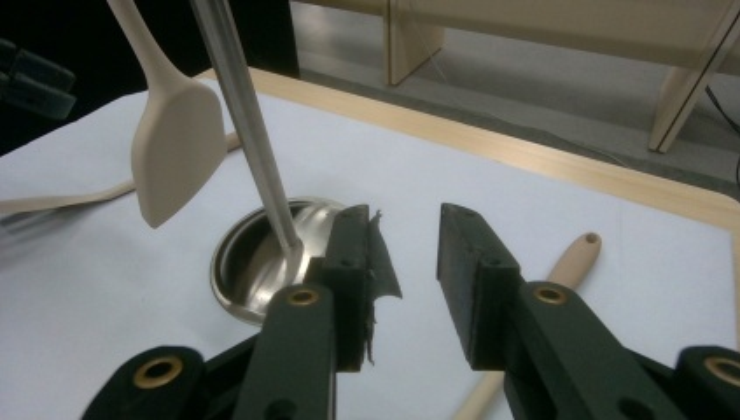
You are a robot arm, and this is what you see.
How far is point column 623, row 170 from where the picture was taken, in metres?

0.436 m

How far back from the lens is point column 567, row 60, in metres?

2.027 m

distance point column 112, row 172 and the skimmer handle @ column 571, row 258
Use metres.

0.500 m

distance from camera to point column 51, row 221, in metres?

0.398 m

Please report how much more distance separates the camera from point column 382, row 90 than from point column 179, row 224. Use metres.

1.504 m

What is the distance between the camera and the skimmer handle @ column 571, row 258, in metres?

0.315 m

